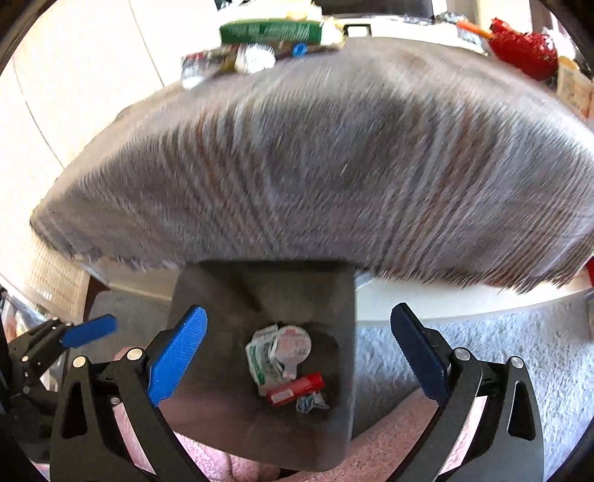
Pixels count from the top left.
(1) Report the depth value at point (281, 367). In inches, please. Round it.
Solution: 6
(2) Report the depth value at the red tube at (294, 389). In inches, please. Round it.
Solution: 6
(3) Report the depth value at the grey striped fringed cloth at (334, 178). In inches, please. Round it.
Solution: 4
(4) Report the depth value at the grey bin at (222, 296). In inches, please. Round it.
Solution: 8
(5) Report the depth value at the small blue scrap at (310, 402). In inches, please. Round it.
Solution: 6
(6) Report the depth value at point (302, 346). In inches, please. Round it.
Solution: 7
